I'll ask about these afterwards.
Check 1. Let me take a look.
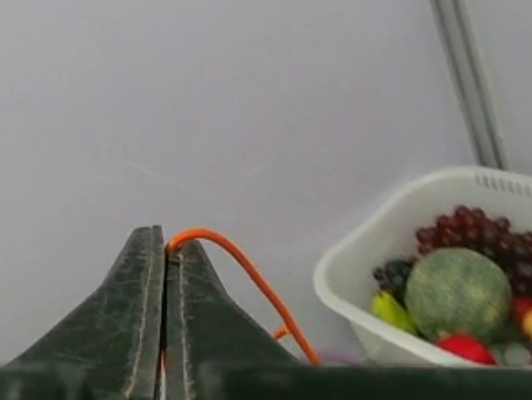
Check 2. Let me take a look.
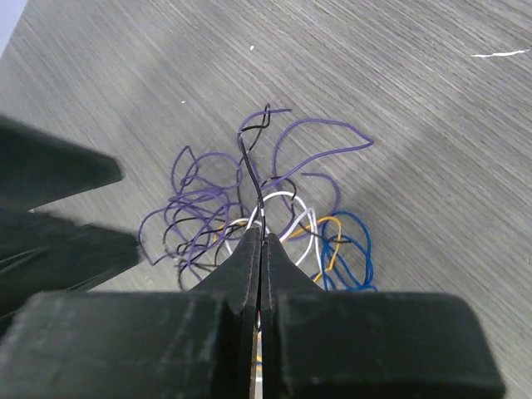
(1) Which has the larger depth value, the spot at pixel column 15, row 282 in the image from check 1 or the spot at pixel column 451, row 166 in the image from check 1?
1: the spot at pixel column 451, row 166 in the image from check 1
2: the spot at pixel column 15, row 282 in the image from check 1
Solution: 1
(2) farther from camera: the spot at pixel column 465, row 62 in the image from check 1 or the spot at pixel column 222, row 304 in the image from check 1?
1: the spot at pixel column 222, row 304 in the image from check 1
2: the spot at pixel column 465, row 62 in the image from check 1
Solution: 2
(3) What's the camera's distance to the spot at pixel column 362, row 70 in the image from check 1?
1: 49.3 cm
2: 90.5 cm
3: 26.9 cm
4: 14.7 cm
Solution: 2
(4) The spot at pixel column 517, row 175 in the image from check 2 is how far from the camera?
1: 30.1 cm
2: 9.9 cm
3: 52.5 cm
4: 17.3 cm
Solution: 4
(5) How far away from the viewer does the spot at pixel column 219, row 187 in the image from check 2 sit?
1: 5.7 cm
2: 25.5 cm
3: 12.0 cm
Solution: 2
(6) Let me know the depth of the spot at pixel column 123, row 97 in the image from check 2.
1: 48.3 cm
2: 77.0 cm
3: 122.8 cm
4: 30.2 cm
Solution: 4
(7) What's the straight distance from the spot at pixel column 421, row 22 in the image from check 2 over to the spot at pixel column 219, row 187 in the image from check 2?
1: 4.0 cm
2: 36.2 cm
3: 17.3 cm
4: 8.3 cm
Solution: 3
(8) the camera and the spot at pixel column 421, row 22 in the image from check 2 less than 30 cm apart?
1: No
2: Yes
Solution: 2
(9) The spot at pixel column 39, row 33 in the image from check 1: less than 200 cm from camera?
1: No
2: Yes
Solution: 2
